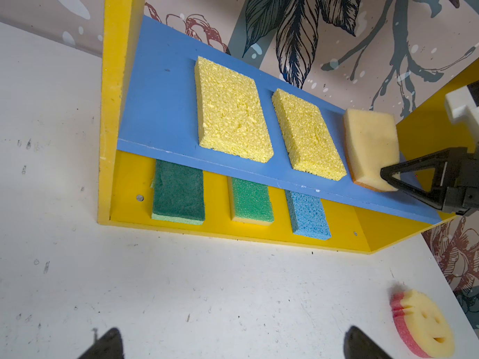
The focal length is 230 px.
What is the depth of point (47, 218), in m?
0.264
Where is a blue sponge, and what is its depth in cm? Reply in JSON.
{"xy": [306, 210], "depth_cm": 43.2}
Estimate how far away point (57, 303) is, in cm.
23.3
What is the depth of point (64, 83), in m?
0.362
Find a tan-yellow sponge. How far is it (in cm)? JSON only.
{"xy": [232, 123], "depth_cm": 23.3}
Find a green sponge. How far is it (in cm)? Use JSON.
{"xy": [179, 181], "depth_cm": 33.0}
